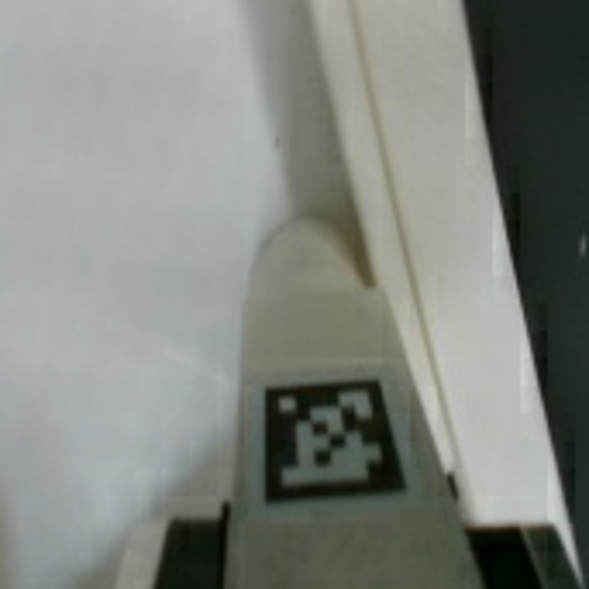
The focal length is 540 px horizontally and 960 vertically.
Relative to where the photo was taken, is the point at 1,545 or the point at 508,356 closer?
the point at 508,356

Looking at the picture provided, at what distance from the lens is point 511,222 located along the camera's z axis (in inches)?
5.90

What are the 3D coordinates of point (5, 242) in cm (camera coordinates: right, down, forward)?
(-7.3, -0.7, 13.8)

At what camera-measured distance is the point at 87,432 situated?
0.148 meters

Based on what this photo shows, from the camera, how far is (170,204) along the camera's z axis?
14.0cm

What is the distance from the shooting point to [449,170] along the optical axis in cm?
11.7

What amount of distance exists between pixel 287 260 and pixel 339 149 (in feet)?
0.071

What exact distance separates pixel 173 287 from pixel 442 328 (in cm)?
6.9

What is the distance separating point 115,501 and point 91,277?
0.119 ft

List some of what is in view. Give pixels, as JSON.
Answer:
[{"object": "leg", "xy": [335, 356]}]

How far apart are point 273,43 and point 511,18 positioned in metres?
0.062

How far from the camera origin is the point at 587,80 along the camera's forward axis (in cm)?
14.5

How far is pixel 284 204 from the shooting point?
141 millimetres

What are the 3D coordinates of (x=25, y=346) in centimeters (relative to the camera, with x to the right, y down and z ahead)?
(-7.0, 0.7, 14.3)

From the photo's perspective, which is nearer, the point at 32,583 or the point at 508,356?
the point at 508,356

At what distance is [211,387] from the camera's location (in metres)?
0.149

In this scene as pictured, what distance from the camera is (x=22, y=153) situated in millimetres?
135
